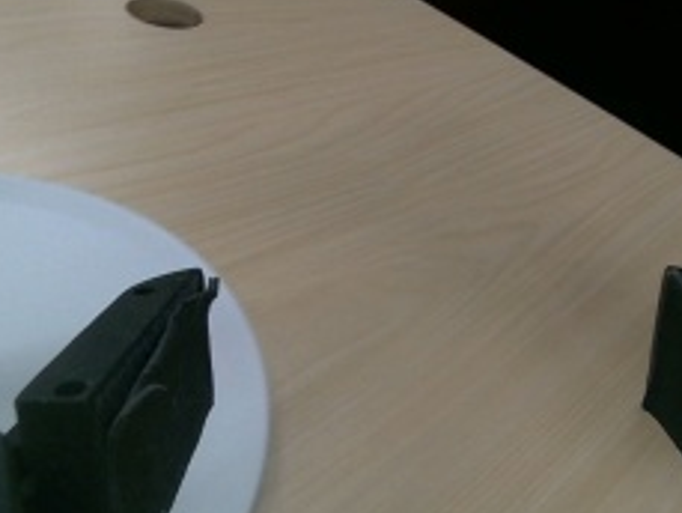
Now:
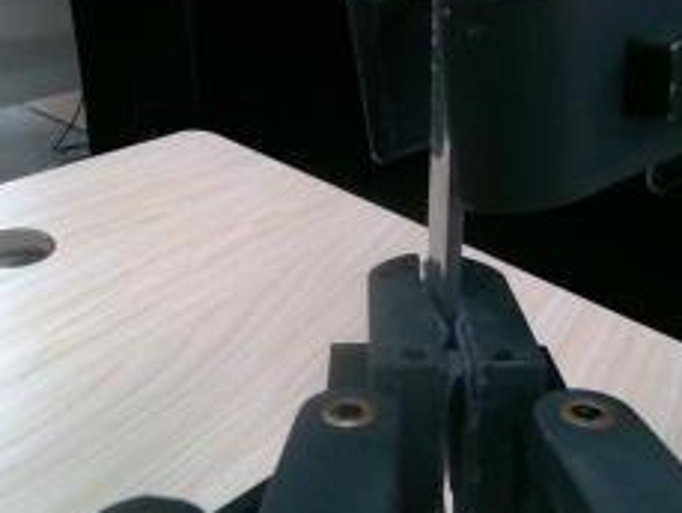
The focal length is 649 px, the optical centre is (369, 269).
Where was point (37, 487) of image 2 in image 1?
[171, 198]
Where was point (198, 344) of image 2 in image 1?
[332, 127]
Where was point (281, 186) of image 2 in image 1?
[424, 22]
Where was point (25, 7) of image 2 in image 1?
out of view
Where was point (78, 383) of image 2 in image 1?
[216, 129]
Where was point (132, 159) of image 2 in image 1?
out of view
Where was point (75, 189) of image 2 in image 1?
out of view
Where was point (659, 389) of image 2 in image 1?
out of view
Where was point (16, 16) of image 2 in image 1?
out of view
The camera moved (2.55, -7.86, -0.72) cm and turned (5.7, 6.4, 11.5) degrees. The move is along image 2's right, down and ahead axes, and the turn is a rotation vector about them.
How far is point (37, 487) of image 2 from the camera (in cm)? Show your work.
In image 1: (171, 198)
Lens distortion: small
Without the rotation = (171, 198) rotated by (-5.7, -6.4, -11.5) degrees = (86, 311)
Disparity in y = 311 - 487 = -176 px
Pixels from centre = 311 - 269 = 42 px
Depth = (focal length × move down - pixels from centre × move ahead) / disparity = (649 × (-7.86) - 42 × (-0.72)) / (-176) = (-5101.14 - (-30.24)) / (-176) = -5070.9 / (-176) = 28.8 cm
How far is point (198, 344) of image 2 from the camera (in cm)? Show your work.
In image 1: (332, 127)
Lens distortion: small
Without the rotation = (332, 127) rotated by (-5.7, -6.4, -11.5) degrees = (239, 209)
Disparity in y = 209 - 344 = -135 px
Pixels from centre = 209 - 269 = -60 px
Depth = (focal length × move down - pixels from centre × move ahead) / disparity = (649 × (-7.86) - (-60) × (-0.72)) / (-135) = (-5101.14 - 43.2) / (-135) = -5144.34 / (-135) = 38.1 cm
